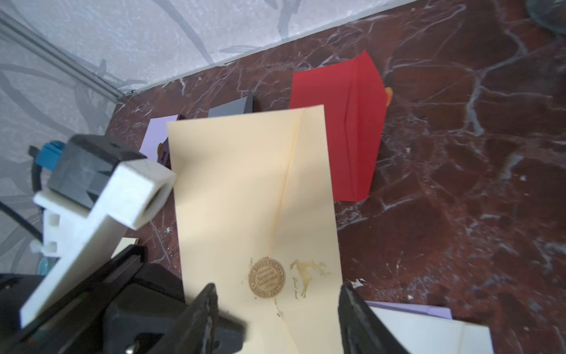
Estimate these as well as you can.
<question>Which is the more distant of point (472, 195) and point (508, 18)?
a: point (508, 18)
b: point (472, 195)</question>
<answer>a</answer>
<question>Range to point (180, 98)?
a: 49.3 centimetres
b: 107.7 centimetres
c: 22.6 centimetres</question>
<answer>a</answer>
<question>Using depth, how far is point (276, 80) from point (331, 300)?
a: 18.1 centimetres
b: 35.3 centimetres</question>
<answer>b</answer>
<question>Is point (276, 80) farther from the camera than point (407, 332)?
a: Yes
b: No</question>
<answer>a</answer>
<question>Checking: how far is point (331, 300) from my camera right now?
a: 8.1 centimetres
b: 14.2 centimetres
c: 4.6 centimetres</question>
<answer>b</answer>
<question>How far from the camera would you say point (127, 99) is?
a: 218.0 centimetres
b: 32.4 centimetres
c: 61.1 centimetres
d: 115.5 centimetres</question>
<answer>c</answer>
